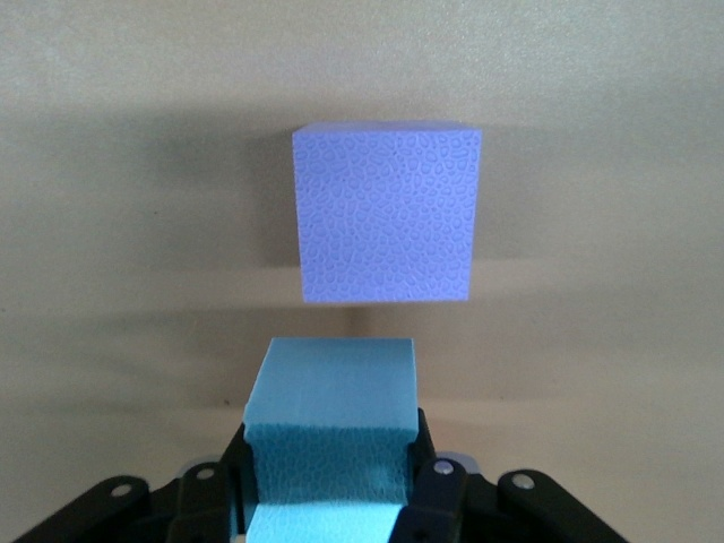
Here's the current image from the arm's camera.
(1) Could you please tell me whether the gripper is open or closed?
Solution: The gripper is closed around a light blue block, with its fingers held apart by the block.
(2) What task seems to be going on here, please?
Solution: It looks like a block-handling task, perhaps placing or stacking one block on or near another.
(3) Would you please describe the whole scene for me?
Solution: A black gripper at the bottom of the view is holding a light blue, textured block. Beyond it is a purple-blue block with a pebbled surface. The background is a plain greyish-beige surface with soft shadows across it.
(4) Depth to the blue block located at column 332, row 424, please. (in cm) Just the number.
Solution: 13.0
